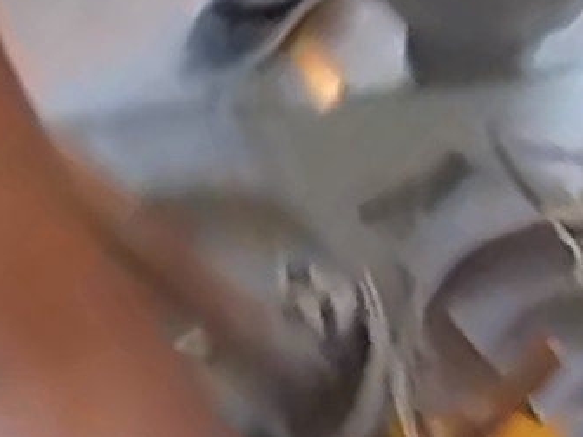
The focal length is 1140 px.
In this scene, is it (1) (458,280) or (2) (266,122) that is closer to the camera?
(1) (458,280)

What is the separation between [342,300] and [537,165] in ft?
0.537

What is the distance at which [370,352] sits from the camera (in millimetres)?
759

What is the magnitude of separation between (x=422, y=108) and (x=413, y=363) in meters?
0.186

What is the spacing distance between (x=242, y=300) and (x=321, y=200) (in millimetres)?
89

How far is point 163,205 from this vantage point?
2.747 ft

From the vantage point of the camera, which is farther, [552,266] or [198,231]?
[198,231]

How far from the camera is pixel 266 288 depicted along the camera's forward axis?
0.797 meters

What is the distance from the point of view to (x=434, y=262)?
0.771 metres

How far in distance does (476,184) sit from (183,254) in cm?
21.2

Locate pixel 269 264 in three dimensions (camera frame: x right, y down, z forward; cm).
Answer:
(-1.4, 3.2, 80.2)

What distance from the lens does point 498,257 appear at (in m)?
0.762

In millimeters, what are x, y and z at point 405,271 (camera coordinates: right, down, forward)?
(77, 36, 773)

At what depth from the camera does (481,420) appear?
717 millimetres

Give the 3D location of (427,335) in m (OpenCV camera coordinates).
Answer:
(0.090, 0.077, 0.751)

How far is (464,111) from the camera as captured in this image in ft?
2.638

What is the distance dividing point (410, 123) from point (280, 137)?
0.095m

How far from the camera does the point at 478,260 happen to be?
2.505ft

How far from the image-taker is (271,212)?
0.817m

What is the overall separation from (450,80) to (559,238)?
0.144 meters
